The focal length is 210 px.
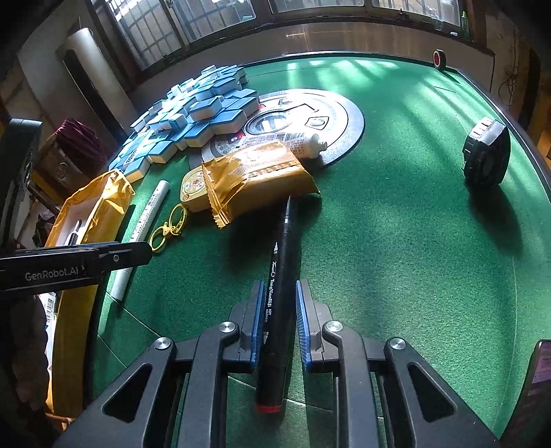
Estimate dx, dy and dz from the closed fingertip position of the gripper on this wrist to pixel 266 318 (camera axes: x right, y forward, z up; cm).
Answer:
(-0.6, -2.4, -0.8)

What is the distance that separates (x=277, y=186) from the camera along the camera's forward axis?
0.480 ft

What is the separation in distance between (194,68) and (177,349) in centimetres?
167.0

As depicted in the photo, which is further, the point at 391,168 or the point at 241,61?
the point at 241,61

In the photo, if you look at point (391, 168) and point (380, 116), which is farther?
point (380, 116)

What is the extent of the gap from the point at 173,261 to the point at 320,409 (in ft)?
0.524

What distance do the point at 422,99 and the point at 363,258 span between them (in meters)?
0.290

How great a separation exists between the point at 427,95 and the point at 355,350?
1.237 ft

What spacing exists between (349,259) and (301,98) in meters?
0.258

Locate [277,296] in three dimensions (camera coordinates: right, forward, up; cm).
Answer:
(0.0, 11.1, -3.4)

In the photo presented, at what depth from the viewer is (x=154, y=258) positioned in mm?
177

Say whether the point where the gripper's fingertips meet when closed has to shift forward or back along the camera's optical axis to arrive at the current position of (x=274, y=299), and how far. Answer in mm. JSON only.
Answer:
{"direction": "back", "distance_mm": 19}

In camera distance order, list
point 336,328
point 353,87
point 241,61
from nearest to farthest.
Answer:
point 336,328 → point 353,87 → point 241,61

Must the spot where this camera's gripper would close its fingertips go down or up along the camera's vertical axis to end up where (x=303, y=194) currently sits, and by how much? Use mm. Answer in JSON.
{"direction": "up", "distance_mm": 66}

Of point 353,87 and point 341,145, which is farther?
point 353,87

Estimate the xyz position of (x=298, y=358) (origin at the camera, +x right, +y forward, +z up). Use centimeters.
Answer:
(1.3, 10.9, -7.4)

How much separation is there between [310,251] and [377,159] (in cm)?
11.1

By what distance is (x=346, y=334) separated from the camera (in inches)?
2.89

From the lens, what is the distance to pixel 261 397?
0.086 m

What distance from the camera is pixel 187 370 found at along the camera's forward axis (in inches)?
2.48

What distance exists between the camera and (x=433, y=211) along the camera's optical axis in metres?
0.132

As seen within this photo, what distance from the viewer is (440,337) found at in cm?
8.8

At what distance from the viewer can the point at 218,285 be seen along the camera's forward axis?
147 millimetres

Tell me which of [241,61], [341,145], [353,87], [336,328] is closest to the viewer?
[336,328]

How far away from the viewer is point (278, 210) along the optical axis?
167mm

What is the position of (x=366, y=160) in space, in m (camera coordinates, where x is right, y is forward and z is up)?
(0.083, 0.175, 0.067)

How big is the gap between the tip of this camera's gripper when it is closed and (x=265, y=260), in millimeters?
28
